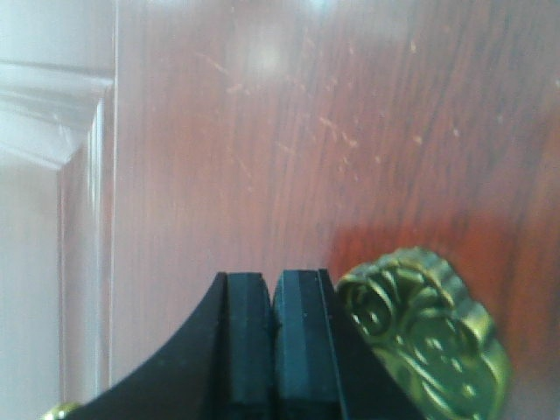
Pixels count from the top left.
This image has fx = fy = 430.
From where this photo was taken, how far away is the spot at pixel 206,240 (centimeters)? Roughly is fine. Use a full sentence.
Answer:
In camera coordinates, the spot at pixel 206,240 has a depth of 18 cm.
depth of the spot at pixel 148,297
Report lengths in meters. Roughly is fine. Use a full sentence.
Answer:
The distance between the lens and the spot at pixel 148,297 is 0.22 m.
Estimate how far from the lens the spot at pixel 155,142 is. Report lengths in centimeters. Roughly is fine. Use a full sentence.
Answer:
The depth of the spot at pixel 155,142 is 20 cm.
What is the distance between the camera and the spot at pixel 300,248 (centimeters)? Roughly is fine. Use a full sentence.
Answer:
From the lens, the spot at pixel 300,248 is about 15 cm away.
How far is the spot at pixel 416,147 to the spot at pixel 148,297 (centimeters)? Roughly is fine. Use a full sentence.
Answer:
The estimated distance from the spot at pixel 148,297 to the spot at pixel 416,147 is 16 cm.
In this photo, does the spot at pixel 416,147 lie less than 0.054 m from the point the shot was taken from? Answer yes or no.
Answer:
no
